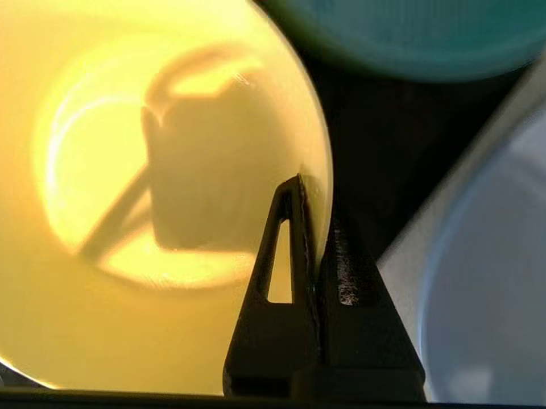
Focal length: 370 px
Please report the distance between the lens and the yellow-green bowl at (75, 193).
The yellow-green bowl at (75, 193) appears at a camera distance of 6.4 in.
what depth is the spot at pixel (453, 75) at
Judging by eye, the spot at pixel (453, 75) is 5.4 in from the camera.
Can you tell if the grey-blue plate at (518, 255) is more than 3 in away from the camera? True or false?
true
